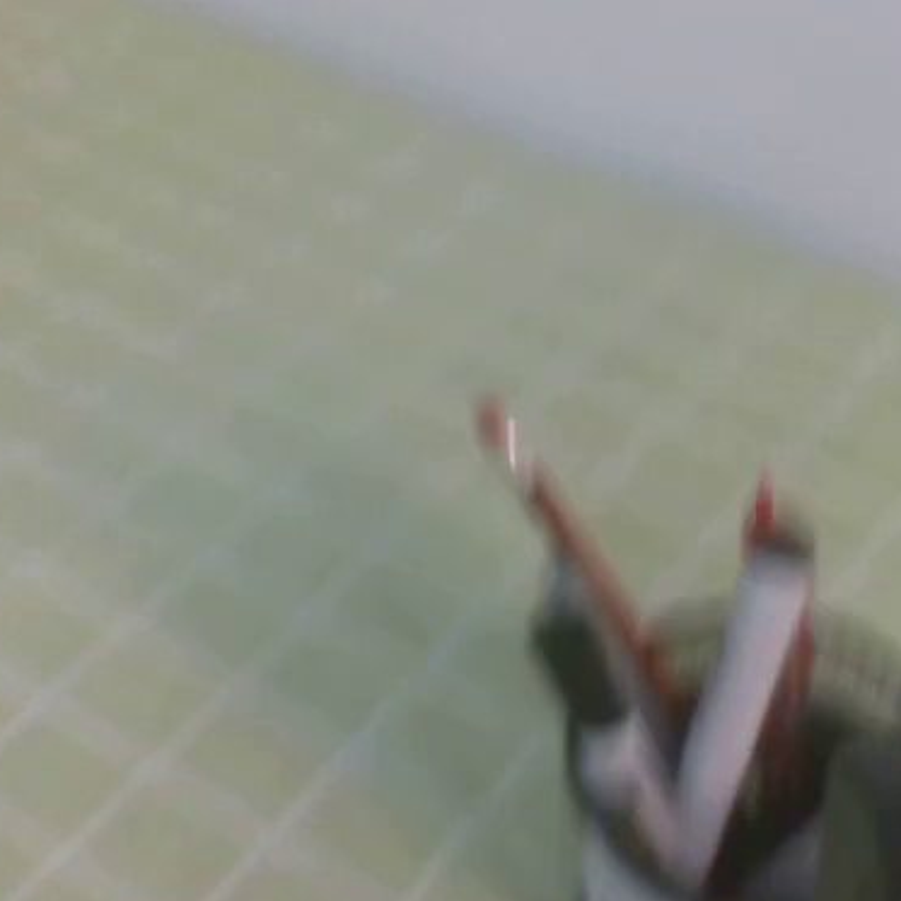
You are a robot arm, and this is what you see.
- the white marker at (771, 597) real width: 15 mm.
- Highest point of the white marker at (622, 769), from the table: 133 mm.
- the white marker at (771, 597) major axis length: 83 mm.
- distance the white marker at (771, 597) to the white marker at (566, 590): 46 mm.
